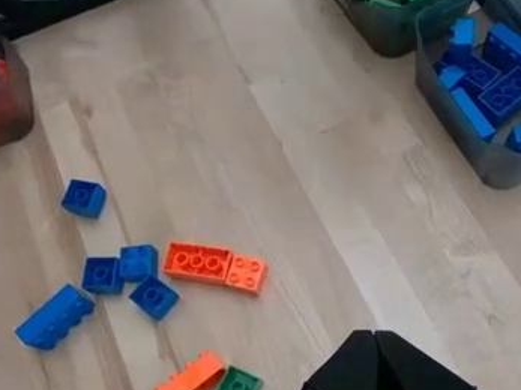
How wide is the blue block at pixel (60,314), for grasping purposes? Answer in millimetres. 33 millimetres
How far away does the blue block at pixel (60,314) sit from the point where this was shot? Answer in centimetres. 45.4 centimetres
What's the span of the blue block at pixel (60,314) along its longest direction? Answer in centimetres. 6.4 centimetres
